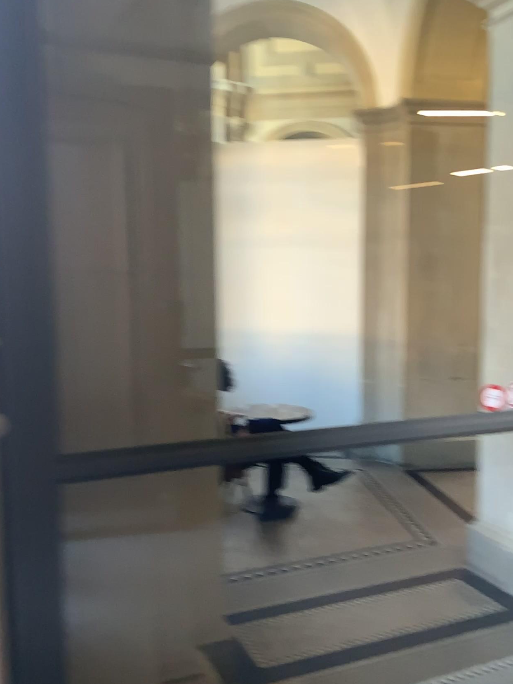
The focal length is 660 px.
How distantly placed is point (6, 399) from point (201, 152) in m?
1.22

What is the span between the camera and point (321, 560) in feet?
12.8

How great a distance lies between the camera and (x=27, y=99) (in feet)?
5.65

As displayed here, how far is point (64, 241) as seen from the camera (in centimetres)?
195

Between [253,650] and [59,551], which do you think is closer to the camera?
[59,551]

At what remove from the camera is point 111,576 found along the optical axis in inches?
83.3

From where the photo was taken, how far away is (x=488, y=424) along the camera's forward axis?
237 cm

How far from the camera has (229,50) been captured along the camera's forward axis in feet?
8.35

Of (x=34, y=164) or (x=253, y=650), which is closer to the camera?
(x=34, y=164)

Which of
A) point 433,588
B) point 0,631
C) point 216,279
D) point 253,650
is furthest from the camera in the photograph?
point 433,588

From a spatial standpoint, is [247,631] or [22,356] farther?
[247,631]

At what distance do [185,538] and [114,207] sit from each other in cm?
125

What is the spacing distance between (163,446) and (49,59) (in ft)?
3.84

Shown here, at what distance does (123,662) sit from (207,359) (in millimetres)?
1093

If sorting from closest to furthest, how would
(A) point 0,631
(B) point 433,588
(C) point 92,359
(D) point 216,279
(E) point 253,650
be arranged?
1. (A) point 0,631
2. (C) point 92,359
3. (D) point 216,279
4. (E) point 253,650
5. (B) point 433,588

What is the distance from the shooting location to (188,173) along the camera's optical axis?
2367 mm

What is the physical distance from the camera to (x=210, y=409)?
2.58 metres

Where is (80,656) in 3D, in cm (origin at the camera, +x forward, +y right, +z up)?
(205, -55, -99)

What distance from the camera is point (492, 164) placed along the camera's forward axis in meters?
3.58

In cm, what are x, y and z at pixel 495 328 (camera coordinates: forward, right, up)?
(363, 133, 7)

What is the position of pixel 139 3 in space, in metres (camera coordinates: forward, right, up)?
(2.11, -0.37, 1.08)

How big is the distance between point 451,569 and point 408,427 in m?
1.91

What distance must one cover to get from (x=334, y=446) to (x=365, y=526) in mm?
2500
